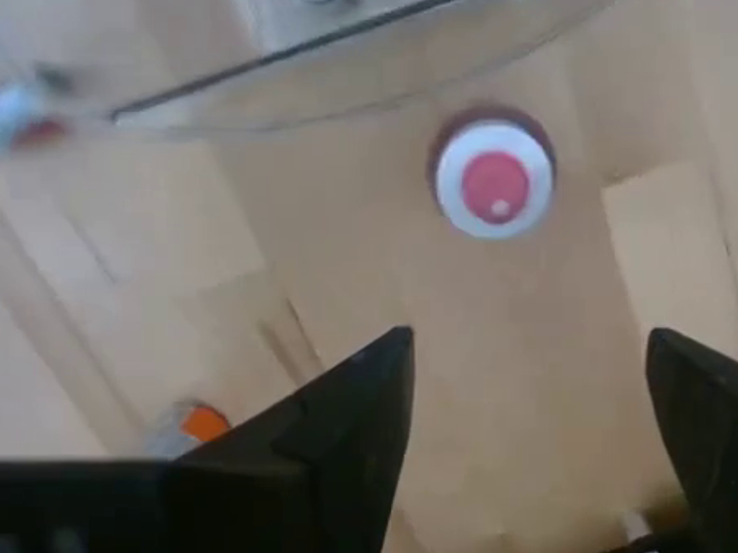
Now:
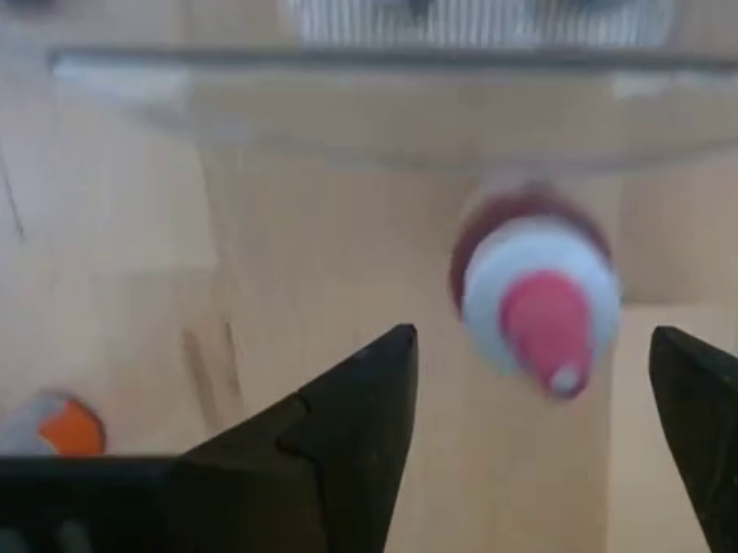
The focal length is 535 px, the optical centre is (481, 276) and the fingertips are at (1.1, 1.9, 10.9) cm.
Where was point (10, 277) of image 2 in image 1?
[119, 319]
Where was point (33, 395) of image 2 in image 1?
[169, 405]
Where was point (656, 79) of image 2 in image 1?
out of view
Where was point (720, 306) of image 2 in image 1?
[688, 162]
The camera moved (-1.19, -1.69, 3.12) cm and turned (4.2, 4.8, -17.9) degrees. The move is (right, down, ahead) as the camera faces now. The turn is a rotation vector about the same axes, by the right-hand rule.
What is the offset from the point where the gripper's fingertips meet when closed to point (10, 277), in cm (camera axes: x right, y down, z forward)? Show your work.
In image 1: (119, 319)
Lens distortion: small
Without the rotation = (119, 319) rotated by (-4.2, -4.8, 17.9) degrees = (48, 234)
Parallax in y = 234 - 277 = -43 px
Pixels from centre = 234 - 276 = -42 px
Depth = (focal length * move down - pixels from centre * move ahead) / parallax = (535 * (-1.69) - (-42) * 3.12) / (-43) = (-904.15 - (-131.04)) / (-43) = -773.11 / (-43) = 18.0 cm
Right of the camera ≈ -16.1 cm
Down from the camera ≈ 0.0 cm
From the fingertips = (right, down, depth) - fingertips = (-16.1, 0.0, 18.0) - (1.1, 1.9, 10.9) = (-17.2, -1.9, 7.1) cm
Is that point where the fingertips would close? no
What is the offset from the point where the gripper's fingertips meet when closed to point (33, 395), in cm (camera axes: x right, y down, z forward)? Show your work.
In image 1: (169, 405)
Lens distortion: small
Without the rotation = (169, 405) rotated by (-4.2, -4.8, 17.9) degrees = (68, 338)
Parallax in y = 338 - 395 = -57 px
Pixels from centre = 338 - 276 = 62 px
Depth = (focal length * move down - pixels from centre * move ahead) / parallax = (535 * (-1.69) - 62 * 3.12) / (-57) = (-904.15 - 193.44) / (-57) = -1097.59 / (-57) = 19.3 cm
Right of the camera ≈ -16.4 cm
Down from the camera ≈ 4.4 cm
From the fingertips = (right, down, depth) - fingertips = (-16.4, 4.4, 19.3) - (1.1, 1.9, 10.9) = (-17.5, 2.5, 8.4) cm
Is that point where the fingertips would close? no
